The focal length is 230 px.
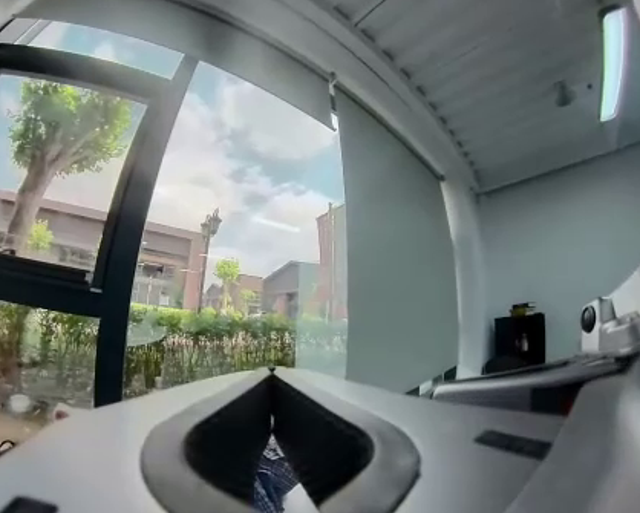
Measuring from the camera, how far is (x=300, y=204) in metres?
0.97

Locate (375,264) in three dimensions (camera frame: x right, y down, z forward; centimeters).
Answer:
(29.1, 4.0, 121.6)

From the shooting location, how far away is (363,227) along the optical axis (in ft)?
3.95

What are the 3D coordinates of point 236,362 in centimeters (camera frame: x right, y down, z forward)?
(-27.4, 36.7, 71.2)

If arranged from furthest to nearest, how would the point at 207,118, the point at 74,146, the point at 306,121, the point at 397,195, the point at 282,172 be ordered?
the point at 397,195 → the point at 306,121 → the point at 282,172 → the point at 207,118 → the point at 74,146

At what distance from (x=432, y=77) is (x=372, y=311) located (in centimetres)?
199.1

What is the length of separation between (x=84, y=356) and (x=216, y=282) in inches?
19.03

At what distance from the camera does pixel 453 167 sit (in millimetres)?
2465

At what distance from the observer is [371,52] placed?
1.30 m

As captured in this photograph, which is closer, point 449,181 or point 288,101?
point 288,101

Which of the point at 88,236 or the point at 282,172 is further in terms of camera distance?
the point at 282,172

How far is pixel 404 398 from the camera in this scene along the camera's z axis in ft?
0.26

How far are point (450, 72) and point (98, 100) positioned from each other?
241.3cm

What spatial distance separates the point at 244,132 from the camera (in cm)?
84.1

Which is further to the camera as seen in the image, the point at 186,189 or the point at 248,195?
the point at 248,195

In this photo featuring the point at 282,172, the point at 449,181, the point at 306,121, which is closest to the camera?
the point at 282,172

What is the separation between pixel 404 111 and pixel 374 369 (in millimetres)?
1925

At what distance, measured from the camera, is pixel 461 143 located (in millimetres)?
2412

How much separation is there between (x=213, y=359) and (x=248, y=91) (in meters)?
1.14

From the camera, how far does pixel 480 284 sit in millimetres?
2186

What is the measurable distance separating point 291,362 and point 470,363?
198.4cm

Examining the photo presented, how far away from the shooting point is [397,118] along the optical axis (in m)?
1.71

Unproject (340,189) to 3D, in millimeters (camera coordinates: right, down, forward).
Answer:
(110, -339, 1158)
